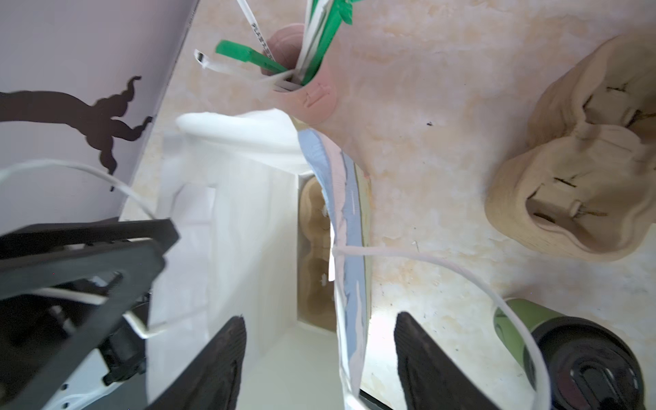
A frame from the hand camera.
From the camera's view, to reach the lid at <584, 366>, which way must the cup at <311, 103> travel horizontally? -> right
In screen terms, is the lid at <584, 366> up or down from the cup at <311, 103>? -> down
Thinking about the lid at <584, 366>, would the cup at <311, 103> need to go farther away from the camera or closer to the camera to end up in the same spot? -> closer
